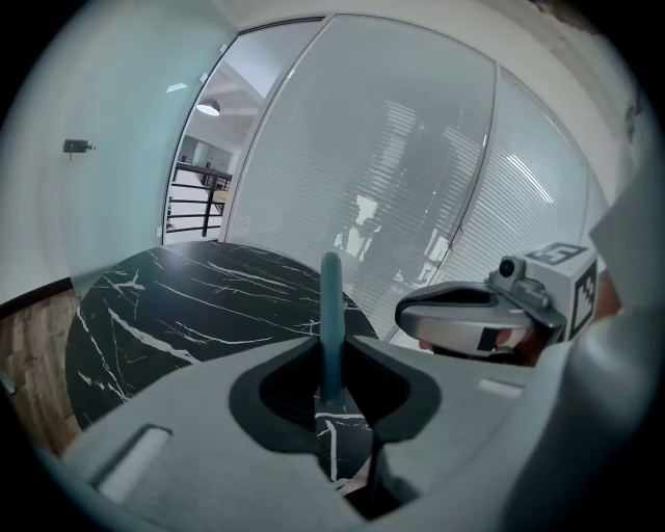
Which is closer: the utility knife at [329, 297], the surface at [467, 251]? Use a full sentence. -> For the utility knife at [329, 297] versus the surface at [467, 251], closer to the camera is the utility knife at [329, 297].
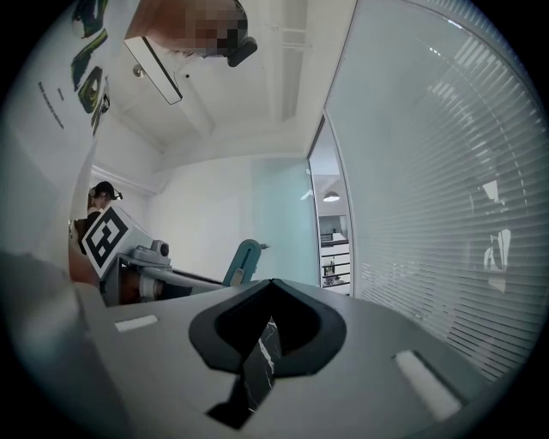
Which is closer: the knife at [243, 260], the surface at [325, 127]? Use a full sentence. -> For the knife at [243, 260] versus the surface at [325, 127], closer to the camera is the knife at [243, 260].
